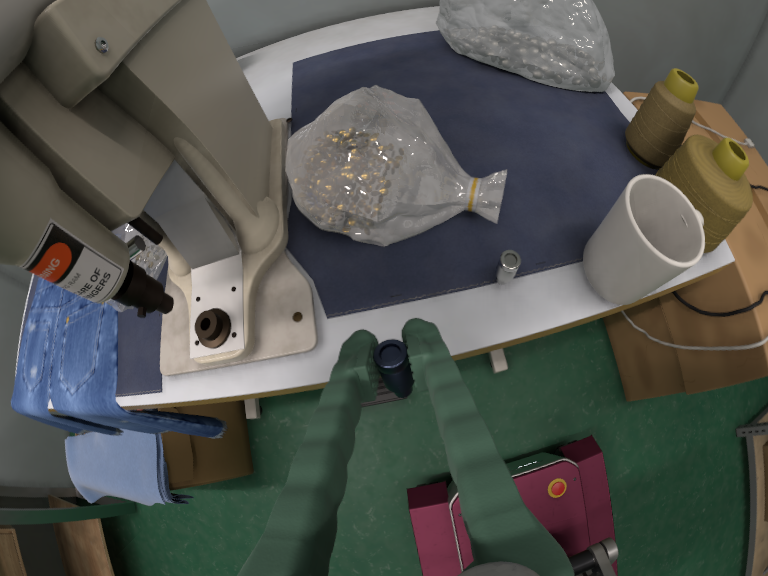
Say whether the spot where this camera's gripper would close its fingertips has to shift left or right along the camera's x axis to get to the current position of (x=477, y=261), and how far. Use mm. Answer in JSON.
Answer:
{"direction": "right", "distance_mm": 79}

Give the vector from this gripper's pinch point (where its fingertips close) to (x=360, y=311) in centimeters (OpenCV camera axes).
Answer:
(-2.5, -1.1, 11.0)

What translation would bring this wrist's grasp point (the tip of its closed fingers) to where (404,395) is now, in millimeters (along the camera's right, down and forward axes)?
(7, 28, 2)

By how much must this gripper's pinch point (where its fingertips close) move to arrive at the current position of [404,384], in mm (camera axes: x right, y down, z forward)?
(6, 17, -11)

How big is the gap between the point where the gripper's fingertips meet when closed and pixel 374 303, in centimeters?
11.4

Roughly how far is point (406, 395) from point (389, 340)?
0.126 ft

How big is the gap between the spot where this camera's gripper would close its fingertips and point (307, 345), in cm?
12.3

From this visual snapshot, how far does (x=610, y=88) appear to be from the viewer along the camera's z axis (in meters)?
0.36

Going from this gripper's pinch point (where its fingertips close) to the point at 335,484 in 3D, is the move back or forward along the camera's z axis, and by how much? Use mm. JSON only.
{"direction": "back", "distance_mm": 93}

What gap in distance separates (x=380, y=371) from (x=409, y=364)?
14 millimetres

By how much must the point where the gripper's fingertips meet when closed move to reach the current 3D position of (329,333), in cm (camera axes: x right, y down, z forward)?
(-5.2, 0.8, 10.8)

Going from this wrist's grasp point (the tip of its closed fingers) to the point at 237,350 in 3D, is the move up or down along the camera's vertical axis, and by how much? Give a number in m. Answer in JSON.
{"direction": "down", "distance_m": 0.023}

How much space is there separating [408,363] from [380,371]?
1.4cm

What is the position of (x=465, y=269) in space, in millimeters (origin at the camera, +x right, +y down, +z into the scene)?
(72, -16, 281)

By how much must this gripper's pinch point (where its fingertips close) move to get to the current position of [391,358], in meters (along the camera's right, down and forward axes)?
(-0.001, 0.002, -0.018)

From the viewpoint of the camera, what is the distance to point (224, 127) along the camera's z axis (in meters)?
0.23

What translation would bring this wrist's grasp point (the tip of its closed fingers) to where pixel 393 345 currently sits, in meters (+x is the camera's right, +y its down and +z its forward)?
(0.000, -0.004, -0.014)

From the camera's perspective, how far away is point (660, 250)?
21.9 cm

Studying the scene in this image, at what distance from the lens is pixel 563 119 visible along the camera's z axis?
1.107 ft

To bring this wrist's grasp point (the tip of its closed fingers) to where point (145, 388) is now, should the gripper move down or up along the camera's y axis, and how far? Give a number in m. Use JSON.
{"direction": "down", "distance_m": 0.080}
